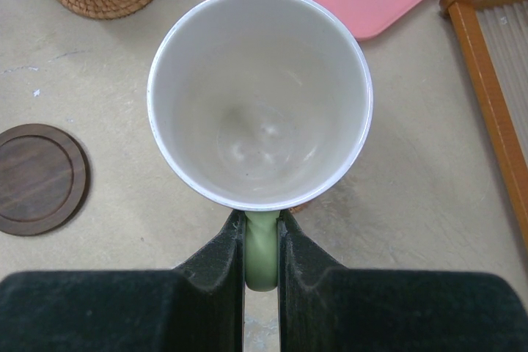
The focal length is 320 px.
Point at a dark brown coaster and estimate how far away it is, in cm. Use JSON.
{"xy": [29, 176], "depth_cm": 25.1}
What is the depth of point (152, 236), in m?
0.256
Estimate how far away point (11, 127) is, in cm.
26.0
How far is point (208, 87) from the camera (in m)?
0.143
